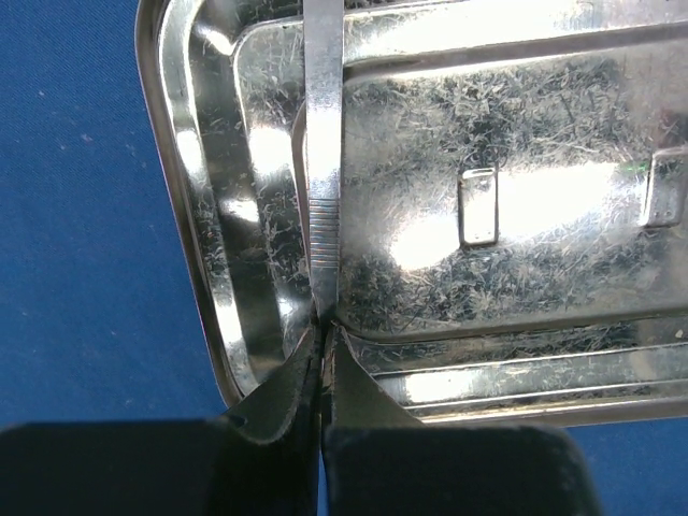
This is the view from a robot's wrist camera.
Query: the camera and the spot at pixel x=632, y=104 less than 8 cm apart?
A. Yes
B. No
Result: B
Query: the camera and the spot at pixel x=671, y=191 less than 24 cm apart?
A. Yes
B. No
Result: A
Query: the camera and the spot at pixel x=430, y=251 less than 30 cm apart?
A. Yes
B. No
Result: A
Query: the camera and the spot at pixel x=270, y=88 less than 8.2 cm apart?
A. Yes
B. No
Result: B
Query: the camera and the spot at pixel x=622, y=292 less than 30 cm apart?
A. Yes
B. No
Result: A
Query: the camera and the spot at pixel x=530, y=313 less than 10 cm apart?
A. No
B. Yes
Result: A
